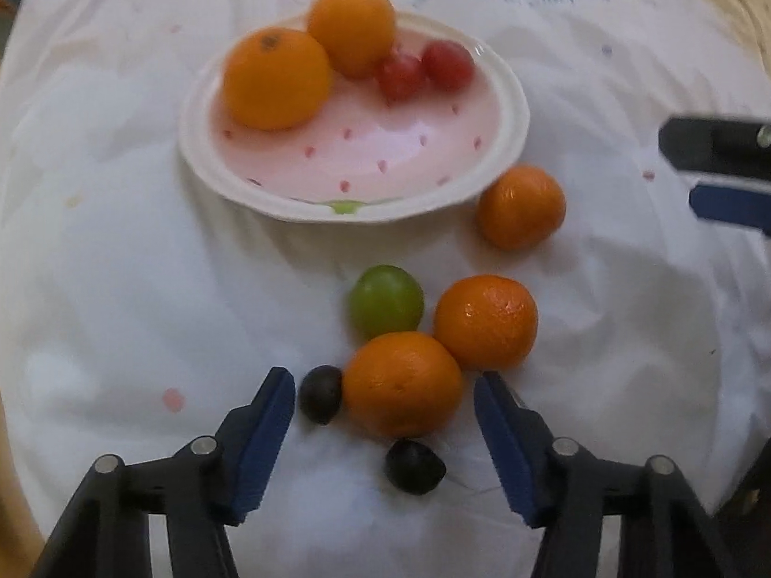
Is the width of the big orange at pixel <402, 383> above 2 centimetres? Return a boolean.
True
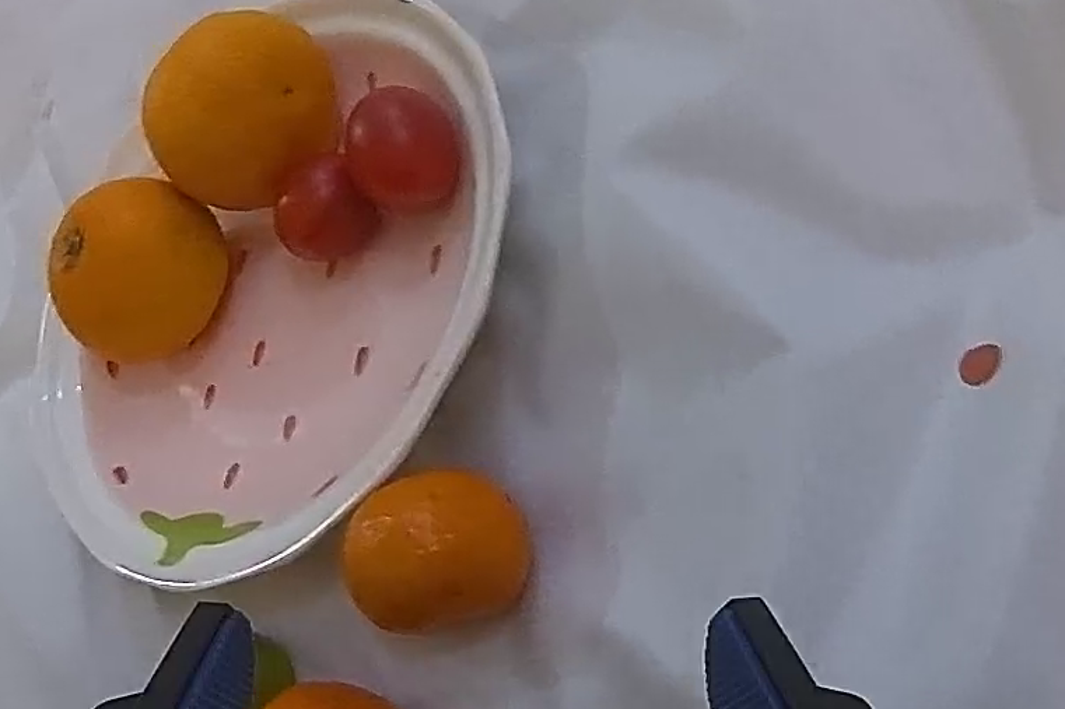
Is the width of the small red tomato at pixel <400, 137> above 7 centimetres? Return a boolean.
False
